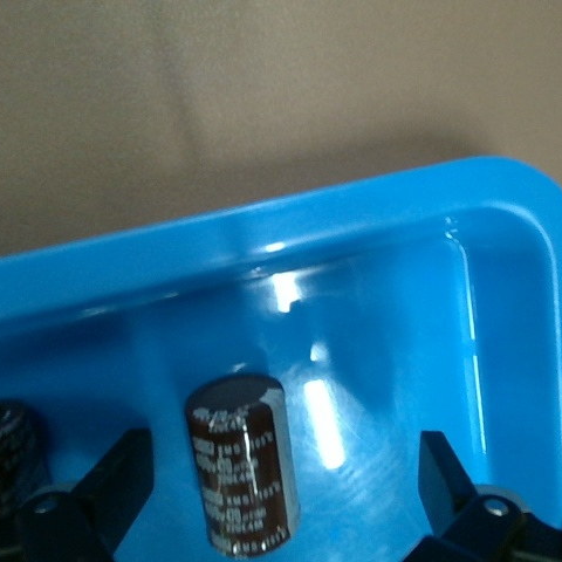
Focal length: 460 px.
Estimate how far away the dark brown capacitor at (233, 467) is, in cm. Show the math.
True size ≈ 2.7 cm
Edges: (198, 473), (292, 457)
Size in the image = √((292 − 198)² + (473 − 457)²) = 95 px
Depth = focal length × true size / size in the image = 460 × 2.7 / 95 = 13.1 cm
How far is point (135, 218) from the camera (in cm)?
13.3
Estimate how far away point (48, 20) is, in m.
0.12
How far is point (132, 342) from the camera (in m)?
0.14
